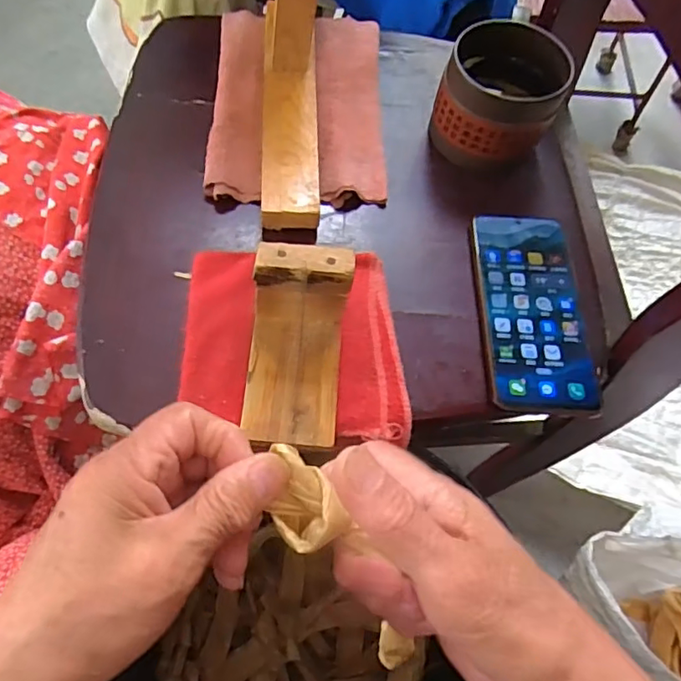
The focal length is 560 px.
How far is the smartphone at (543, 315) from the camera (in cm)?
41.6
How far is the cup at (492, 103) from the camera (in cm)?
46.4
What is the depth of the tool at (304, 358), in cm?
34.6
